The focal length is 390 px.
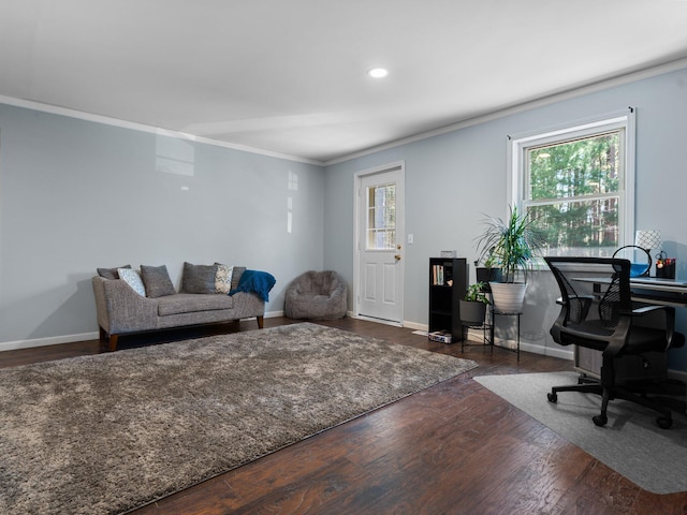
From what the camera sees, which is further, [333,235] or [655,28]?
[333,235]

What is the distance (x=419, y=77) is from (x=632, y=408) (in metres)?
2.88

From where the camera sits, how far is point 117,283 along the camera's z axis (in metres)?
3.77

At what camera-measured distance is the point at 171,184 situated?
15.9 feet

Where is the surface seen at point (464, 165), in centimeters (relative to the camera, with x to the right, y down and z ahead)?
(137, -104, 440)

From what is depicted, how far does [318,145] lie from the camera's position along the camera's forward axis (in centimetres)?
540

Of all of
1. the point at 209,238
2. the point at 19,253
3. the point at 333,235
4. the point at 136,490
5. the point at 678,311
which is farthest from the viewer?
the point at 333,235

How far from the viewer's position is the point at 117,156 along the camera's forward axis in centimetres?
444

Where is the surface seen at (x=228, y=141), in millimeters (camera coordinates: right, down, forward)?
(-1571, -1586, 5262)

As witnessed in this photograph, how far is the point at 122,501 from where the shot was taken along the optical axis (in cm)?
144

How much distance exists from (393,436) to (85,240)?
13.0ft

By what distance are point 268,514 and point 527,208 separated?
362cm

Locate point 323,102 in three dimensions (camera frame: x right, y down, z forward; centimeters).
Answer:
(-20, -156, 388)

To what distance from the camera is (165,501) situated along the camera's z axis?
1.48 meters

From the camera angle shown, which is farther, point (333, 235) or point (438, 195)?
point (333, 235)

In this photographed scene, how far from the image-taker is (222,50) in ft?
9.47

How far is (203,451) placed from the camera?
183cm

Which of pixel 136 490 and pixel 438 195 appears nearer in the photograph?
pixel 136 490

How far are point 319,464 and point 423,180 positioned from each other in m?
3.80

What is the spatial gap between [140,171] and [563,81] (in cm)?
454

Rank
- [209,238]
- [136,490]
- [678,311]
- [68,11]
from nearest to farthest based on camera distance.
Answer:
[136,490] → [68,11] → [678,311] → [209,238]

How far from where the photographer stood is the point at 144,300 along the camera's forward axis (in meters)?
3.90

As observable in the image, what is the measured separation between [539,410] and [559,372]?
949mm
